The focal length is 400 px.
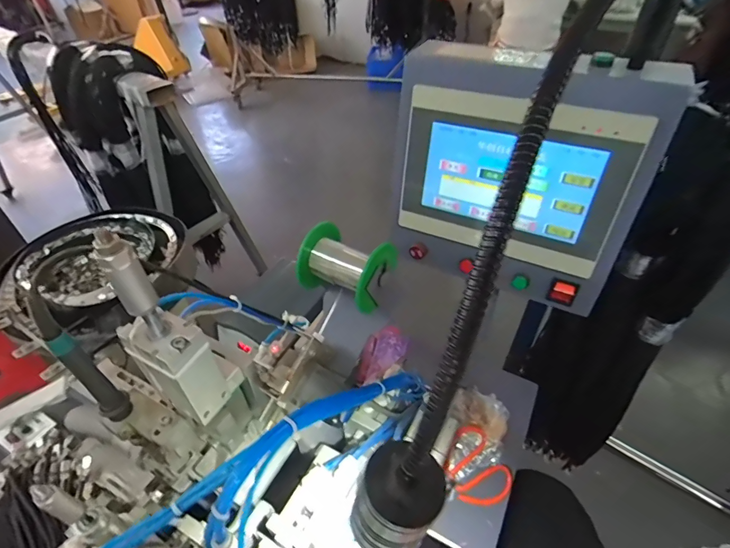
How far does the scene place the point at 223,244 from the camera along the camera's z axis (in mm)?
1622

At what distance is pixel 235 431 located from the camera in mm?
357

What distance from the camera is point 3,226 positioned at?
1575mm

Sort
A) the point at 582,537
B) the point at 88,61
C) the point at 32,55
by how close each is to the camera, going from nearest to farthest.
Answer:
the point at 582,537 → the point at 88,61 → the point at 32,55

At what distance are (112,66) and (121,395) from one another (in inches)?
43.43

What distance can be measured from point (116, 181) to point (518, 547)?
136.4cm

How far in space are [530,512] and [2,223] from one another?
200.1 centimetres

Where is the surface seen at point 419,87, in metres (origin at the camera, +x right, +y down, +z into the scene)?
(0.051, -0.173, 0.375)

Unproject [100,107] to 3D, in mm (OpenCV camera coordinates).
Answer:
(-723, -455, 1102)

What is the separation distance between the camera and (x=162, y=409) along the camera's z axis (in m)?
0.34

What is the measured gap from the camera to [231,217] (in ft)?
4.74

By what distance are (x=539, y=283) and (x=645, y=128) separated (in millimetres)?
167

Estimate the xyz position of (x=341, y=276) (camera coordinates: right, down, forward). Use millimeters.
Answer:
(-22, 3, 381)

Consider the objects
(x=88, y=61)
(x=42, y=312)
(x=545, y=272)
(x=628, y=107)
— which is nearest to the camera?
(x=42, y=312)

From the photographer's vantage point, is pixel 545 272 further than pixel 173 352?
Yes

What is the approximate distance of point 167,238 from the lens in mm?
701

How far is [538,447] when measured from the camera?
0.97 metres

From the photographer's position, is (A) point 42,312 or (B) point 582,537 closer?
(A) point 42,312

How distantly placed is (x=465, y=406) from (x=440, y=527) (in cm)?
15.7

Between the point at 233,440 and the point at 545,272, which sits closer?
the point at 233,440

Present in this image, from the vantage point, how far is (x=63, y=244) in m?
0.69

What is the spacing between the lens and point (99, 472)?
1.478ft

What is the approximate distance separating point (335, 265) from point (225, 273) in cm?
138.7
